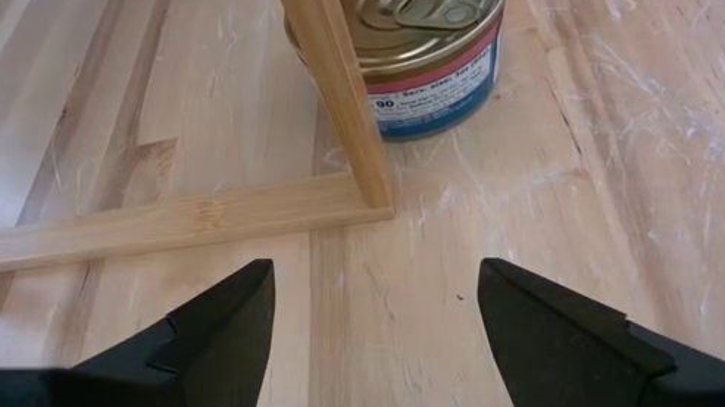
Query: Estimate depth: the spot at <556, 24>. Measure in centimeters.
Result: 22.3 centimeters
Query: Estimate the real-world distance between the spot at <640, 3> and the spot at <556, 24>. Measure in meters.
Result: 0.035 meters
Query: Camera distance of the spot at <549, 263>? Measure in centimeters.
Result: 16.6 centimeters
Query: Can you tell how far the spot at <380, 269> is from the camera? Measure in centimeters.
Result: 17.9 centimeters
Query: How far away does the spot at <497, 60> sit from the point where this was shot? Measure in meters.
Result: 0.204 meters
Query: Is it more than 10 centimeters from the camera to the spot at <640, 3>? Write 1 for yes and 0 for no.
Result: 1
